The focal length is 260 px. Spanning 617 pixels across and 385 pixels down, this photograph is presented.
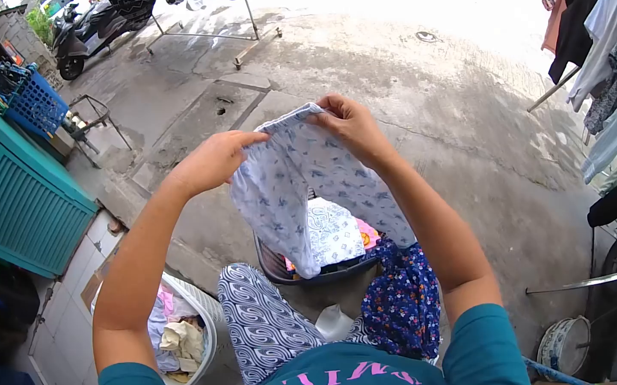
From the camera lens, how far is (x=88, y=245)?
1150 millimetres

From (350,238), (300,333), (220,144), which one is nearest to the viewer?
(220,144)

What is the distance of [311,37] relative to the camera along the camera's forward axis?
192.7cm

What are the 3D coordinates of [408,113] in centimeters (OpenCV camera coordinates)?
(59.6, -45.4, 142.9)

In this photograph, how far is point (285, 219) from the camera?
499 millimetres

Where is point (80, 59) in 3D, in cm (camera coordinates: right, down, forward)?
(-309.5, -183.2, 224.0)

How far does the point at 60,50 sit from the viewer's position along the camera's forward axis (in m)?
1.720

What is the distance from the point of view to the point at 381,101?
1.503 meters

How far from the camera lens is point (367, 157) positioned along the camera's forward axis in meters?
0.320

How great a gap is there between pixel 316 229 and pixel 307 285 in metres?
0.266

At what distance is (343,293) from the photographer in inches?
38.87

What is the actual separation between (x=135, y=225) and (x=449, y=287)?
1.253 feet

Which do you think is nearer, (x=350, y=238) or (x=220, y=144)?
(x=220, y=144)

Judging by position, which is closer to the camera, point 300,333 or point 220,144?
point 220,144

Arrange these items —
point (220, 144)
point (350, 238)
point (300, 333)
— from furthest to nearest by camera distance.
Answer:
1. point (350, 238)
2. point (300, 333)
3. point (220, 144)

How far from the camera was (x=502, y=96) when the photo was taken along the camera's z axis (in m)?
1.499

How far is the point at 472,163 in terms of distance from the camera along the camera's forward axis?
1.228 m

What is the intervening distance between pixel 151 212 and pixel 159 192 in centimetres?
2.4

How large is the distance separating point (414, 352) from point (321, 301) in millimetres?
601

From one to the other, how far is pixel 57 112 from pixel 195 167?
5.606 ft

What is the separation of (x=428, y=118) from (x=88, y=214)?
209.9cm

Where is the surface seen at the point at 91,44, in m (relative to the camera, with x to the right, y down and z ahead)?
(-2.947, -2.041, 2.262)
